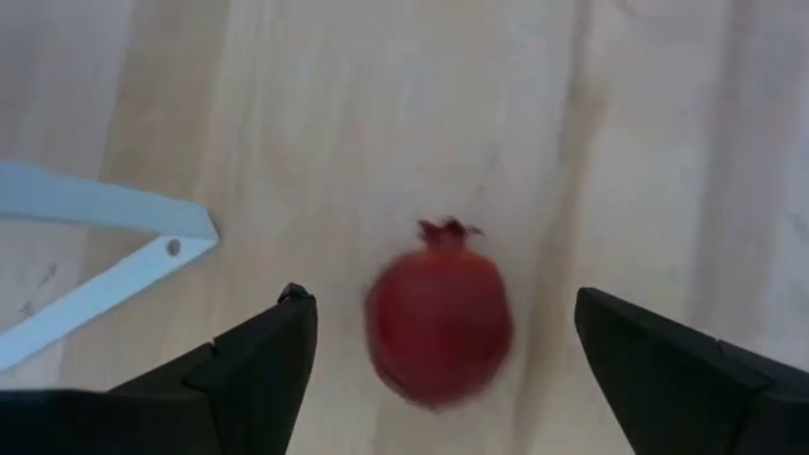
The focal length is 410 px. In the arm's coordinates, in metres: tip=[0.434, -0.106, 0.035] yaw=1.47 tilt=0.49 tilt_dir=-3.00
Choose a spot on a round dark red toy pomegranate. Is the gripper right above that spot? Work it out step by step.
Round dark red toy pomegranate: at (440, 325)
Spot straight below the gripper: (445, 302)
Gap right in the picture: about -0.001 m
Gap up in the picture: about -0.005 m
Picture right, in the arm's axes = (cos(yaw), sin(yaw)) = (cos(1.47), sin(1.47)) = (0.101, 0.995)
Picture up, in the arm's axes = (-sin(yaw), cos(yaw)) = (-0.995, 0.101)
Move = gap right * picture right + gap up * picture up = -0.001 * (0.101, 0.995) + (-0.005) * (-0.995, 0.101) = (0.005, -0.002) m
Goal = tip + move = (0.434, -0.106) + (0.005, -0.002) = (0.439, -0.108) m
Length of the move = sqrt(0.005^2 + (-0.002)^2) = 0.005 m
Lined up (within 0.02 m)? 0.005 < 0.02, so yes
